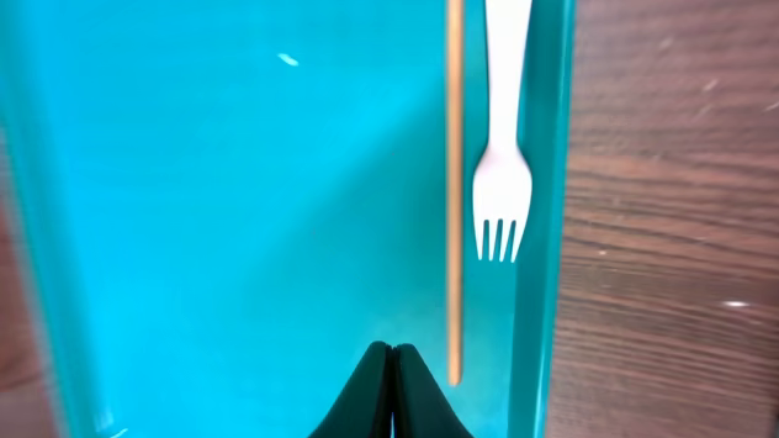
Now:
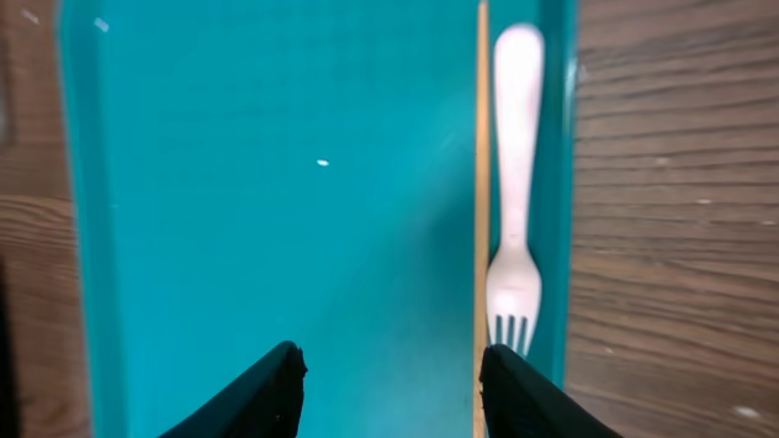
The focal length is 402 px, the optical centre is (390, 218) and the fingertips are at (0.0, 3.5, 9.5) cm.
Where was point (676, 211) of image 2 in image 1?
[677, 99]
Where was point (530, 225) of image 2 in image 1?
[522, 121]
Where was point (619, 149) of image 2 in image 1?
[620, 33]
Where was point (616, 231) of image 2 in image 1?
[614, 125]
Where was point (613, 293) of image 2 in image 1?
[608, 191]
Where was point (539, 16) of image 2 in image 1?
out of view
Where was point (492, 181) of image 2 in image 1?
[477, 74]
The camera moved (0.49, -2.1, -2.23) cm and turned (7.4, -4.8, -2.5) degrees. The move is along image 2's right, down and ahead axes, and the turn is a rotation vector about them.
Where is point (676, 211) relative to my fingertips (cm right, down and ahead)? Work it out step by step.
Same point in image 1: (677, 99)
Lens distortion: small
With the camera's turn undone = (677, 99) rotated by (-7.4, 4.8, 2.5) degrees = (726, 161)
Parallax in x = 726 - 676 = 50 px
Pixels from centre = 726 - 390 = 336 px
Depth = (focal length * move right - pixels from centre * move ahead) / parallax = (402 * 0.49 - 336 * (-2.23)) / 50 = (196.98 - (-749.28)) / 50 = 946.26 / 50 = 18.9 cm
Right of the camera: about 13.6 cm
Down from the camera: about -0.3 cm
From the fingertips = (right, down, depth) - fingertips = (13.6, -0.3, 18.9) - (0.0, 3.5, 9.5) = (13.6, -3.8, 9.4) cm
Would closing now pinch that exact spot? no
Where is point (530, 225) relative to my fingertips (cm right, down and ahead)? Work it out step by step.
Same point in image 1: (522, 121)
Lens distortion: small
With the camera's turn undone = (522, 121) rotated by (-7.4, 4.8, 2.5) degrees = (560, 179)
Parallax in y = 179 - 225 = -46 px
Pixels from centre = 179 - 218 = -39 px
Depth = (focal length * move down - pixels from centre * move ahead) / parallax = (402 * (-2.1) - (-39) * (-2.23)) / (-46) = (-844.2 - 86.97) / (-46) = -931.17 / (-46) = 20.2 cm
Right of the camera = (x - centre x) * depth / focal length = (530 - 390) * 20.2 / 402 = 7.0 cm
Down from the camera = (y - centre y) * depth / focal length = (225 - 218) * 20.2 / 402 = 0.4 cm
From the fingertips = (right, down, depth) - fingertips = (7.0, 0.4, 20.2) - (0.0, 3.5, 9.5) = (7.0, -3.1, 10.7) cm
Would closing now pinch that exact spot? no
